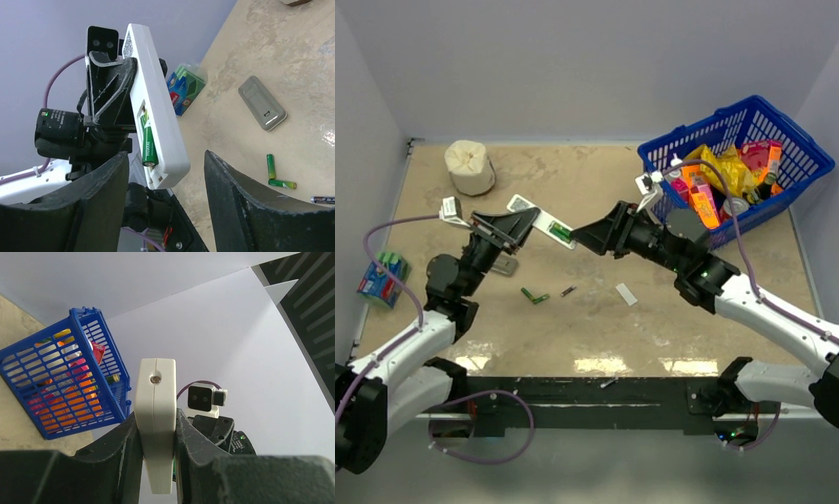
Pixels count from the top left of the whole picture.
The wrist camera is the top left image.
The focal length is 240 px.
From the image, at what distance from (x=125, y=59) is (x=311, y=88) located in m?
0.344

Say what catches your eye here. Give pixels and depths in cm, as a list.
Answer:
- remote control (158, 113): 16.1 cm
- table (306, 71): 41.4 cm

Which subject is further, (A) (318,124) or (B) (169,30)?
(B) (169,30)

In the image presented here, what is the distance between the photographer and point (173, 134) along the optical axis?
155 millimetres

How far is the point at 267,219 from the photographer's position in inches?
2.17

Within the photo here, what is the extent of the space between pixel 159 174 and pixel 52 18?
0.573 meters

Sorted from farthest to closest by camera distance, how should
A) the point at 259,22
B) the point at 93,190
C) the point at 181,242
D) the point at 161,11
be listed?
1. the point at 161,11
2. the point at 259,22
3. the point at 181,242
4. the point at 93,190

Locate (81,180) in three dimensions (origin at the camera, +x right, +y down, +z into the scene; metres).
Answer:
(-0.035, 0.022, 0.095)

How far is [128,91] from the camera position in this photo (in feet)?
0.672

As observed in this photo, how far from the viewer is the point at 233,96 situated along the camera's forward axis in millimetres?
540

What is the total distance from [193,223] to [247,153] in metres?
0.188

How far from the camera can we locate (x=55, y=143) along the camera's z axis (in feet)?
1.025

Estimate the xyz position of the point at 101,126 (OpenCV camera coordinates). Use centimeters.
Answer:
(-6.8, 0.1, 24.0)

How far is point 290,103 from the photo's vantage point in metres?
0.416

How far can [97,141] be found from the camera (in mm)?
321

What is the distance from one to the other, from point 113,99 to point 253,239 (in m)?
0.171

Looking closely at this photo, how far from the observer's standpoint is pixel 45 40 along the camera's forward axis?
0.578 metres

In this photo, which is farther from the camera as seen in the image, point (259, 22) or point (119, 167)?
point (259, 22)
